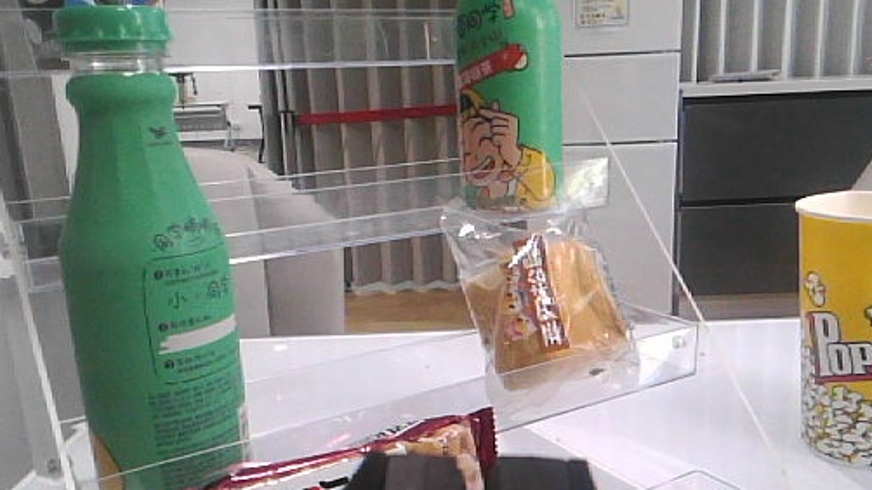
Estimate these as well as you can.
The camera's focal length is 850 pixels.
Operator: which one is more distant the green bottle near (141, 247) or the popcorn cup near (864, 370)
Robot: The popcorn cup.
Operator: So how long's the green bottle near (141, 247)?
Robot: 0.186 m.
